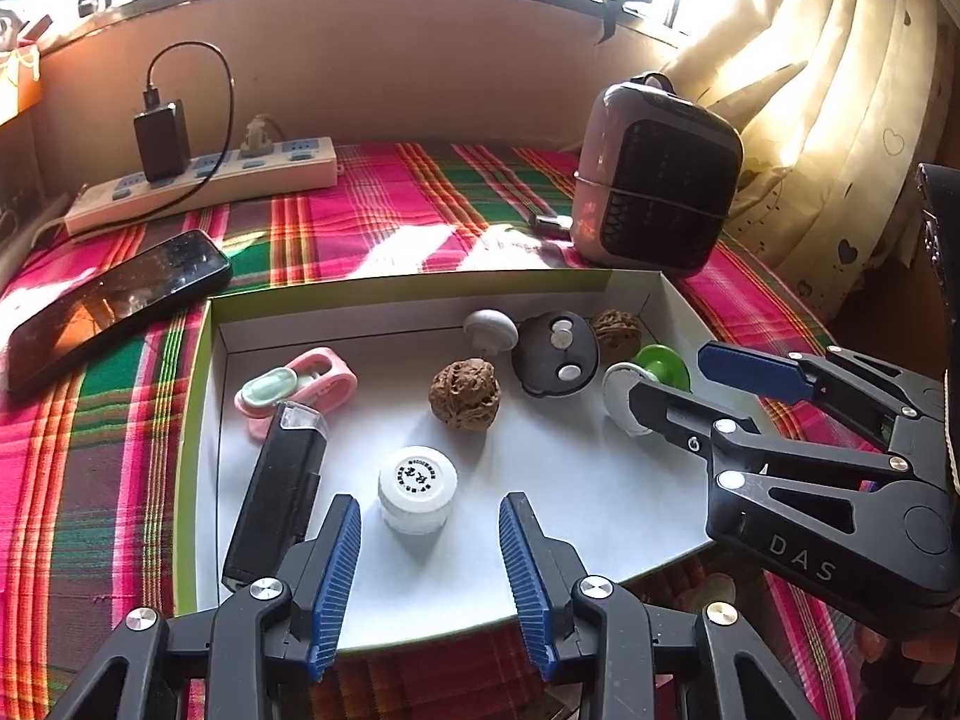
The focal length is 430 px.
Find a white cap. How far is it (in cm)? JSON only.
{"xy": [418, 480], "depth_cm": 14.4}
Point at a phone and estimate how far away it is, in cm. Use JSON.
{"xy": [161, 280], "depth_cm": 21.6}
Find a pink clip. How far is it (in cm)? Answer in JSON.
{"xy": [328, 385], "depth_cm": 16.9}
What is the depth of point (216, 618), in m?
0.066
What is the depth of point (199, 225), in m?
0.284
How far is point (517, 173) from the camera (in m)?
0.389
